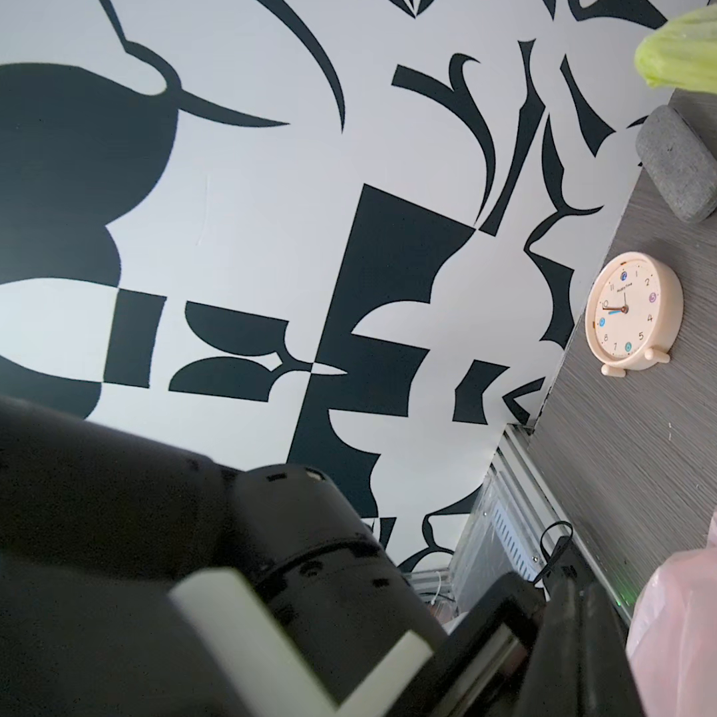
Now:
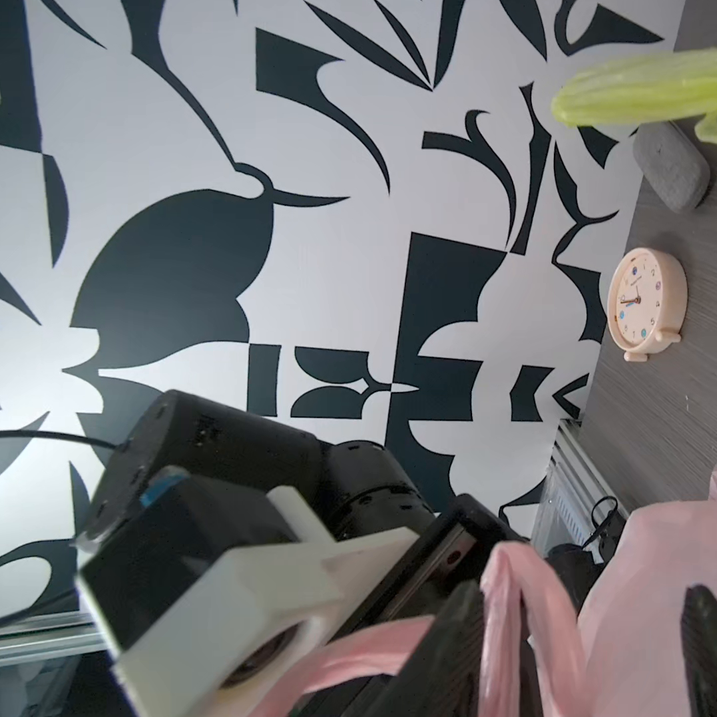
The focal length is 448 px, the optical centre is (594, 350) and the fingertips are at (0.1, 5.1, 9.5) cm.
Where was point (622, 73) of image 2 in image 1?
out of view
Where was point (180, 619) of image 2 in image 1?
out of view
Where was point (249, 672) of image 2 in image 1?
out of view
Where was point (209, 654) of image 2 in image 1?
out of view
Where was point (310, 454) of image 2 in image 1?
[203, 490]
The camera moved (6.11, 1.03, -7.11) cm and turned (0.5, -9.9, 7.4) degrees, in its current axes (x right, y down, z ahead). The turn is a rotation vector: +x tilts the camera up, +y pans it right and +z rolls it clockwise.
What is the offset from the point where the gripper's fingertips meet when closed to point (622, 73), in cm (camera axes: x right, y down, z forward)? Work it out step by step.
Same point in image 1: out of view, so can't triangulate
Depth: about 23.2 cm
Right of the camera: about 1.5 cm
Down from the camera: about -13.4 cm
Offset = (right, down, depth) - fingertips = (1.5, -13.4, 23.2) - (0.1, 5.1, 9.5) = (1.4, -18.5, 13.7) cm
Between the fingers? no
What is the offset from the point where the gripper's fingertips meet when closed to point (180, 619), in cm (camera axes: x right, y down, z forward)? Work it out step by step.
Same point in image 1: out of view, so can't triangulate
Depth: about 9.7 cm
Right of the camera: about -9.0 cm
Down from the camera: about 5.4 cm
Offset = (right, down, depth) - fingertips = (-9.0, 5.4, 9.7) - (0.1, 5.1, 9.5) = (-9.1, 0.3, 0.2) cm
Between the fingers? no
